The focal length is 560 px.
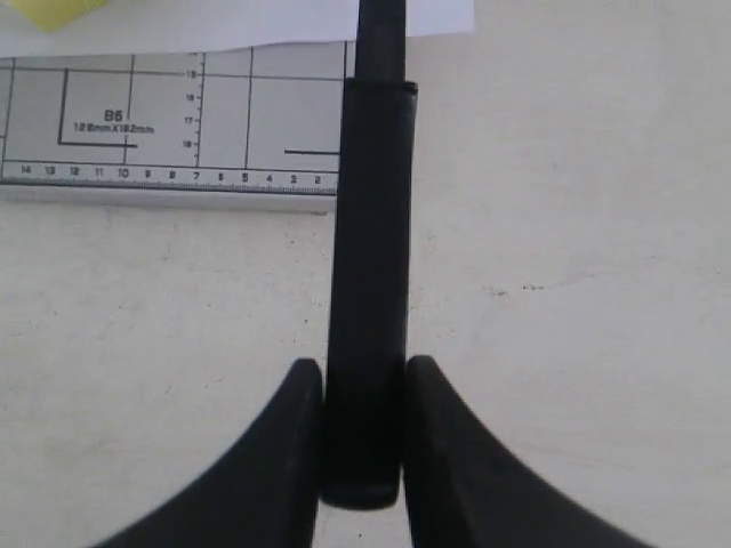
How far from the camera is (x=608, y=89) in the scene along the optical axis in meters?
0.274

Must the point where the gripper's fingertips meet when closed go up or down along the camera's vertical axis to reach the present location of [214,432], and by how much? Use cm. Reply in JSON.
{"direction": "down", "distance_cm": 5.2}

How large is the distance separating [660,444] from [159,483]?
22.8 cm

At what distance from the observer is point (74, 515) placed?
0.259 metres

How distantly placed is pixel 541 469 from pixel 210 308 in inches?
6.67

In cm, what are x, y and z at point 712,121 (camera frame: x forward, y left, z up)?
(27.1, -16.6, 6.1)

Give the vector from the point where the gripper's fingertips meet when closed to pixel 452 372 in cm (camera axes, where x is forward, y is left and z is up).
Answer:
(14.2, -4.2, -2.5)

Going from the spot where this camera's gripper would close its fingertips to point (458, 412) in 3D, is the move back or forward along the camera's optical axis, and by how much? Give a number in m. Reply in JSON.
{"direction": "back", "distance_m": 0.031}

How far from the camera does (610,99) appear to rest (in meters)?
0.273

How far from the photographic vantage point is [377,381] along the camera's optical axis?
0.104 metres

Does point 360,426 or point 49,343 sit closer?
point 360,426

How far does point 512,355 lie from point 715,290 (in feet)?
0.323

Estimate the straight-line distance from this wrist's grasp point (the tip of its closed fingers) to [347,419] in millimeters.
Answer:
30

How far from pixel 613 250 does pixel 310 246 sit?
0.143 metres

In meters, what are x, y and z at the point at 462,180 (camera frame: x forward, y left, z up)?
(0.271, -0.047, 0.033)

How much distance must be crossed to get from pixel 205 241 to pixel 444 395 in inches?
7.82

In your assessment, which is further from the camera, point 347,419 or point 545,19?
point 545,19

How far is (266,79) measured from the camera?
23.9cm

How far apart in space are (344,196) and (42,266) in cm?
22.2

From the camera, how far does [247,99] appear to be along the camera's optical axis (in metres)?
0.238

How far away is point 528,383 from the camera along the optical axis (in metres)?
0.261

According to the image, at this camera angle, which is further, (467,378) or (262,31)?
(467,378)

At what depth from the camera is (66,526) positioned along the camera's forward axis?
25.9 centimetres

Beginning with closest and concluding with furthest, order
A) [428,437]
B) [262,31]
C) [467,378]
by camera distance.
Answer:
[428,437] → [262,31] → [467,378]

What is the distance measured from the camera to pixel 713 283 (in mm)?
263

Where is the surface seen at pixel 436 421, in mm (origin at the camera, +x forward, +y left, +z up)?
(86, -11, -26)

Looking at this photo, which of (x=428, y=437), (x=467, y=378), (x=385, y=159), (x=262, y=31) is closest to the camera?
(x=428, y=437)
